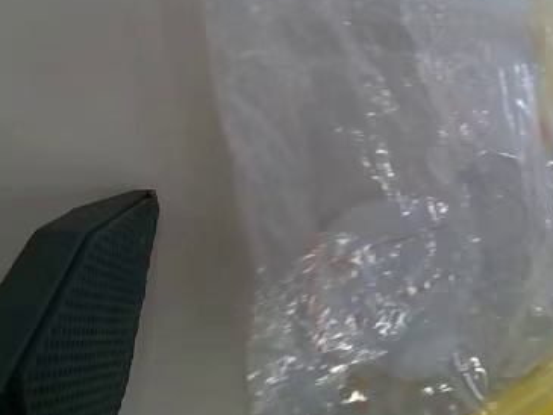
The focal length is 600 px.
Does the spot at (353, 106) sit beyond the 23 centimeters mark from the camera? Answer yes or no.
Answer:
no
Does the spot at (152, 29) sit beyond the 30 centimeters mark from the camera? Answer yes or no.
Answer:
no
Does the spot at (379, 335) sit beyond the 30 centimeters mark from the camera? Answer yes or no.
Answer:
no
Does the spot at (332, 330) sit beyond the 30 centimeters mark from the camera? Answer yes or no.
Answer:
no
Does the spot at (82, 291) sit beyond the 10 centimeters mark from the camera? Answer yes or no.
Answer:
no
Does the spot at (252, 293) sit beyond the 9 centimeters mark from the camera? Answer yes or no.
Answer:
yes
